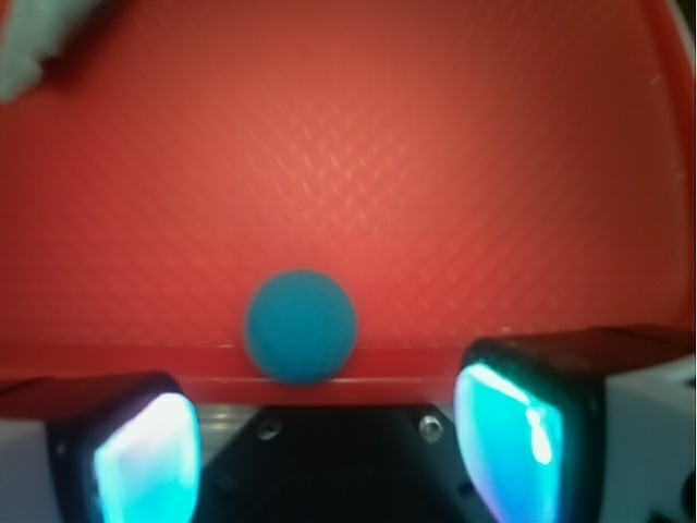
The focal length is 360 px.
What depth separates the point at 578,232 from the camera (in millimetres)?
151

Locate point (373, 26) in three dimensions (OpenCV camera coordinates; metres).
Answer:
(0.018, -0.105, 0.152)

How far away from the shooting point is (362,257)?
0.15 metres

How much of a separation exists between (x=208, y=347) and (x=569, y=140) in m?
0.18

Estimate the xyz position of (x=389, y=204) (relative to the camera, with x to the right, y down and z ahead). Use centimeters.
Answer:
(2.4, -2.6, 15.0)

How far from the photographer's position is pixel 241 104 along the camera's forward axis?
15.1 centimetres

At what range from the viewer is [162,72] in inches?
5.93

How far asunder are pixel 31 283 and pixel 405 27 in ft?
0.65

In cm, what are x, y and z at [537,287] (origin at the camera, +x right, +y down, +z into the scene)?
(8.8, 0.9, 15.0)

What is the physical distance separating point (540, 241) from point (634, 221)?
48 mm

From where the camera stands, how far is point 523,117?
152 millimetres

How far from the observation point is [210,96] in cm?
15.1

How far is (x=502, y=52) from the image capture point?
0.501 feet

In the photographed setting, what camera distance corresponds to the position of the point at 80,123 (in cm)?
14.9

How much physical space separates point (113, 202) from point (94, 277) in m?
0.03

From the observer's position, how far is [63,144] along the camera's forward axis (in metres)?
0.15

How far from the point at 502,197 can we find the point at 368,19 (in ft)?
0.32

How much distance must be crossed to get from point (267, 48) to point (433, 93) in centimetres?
7.5
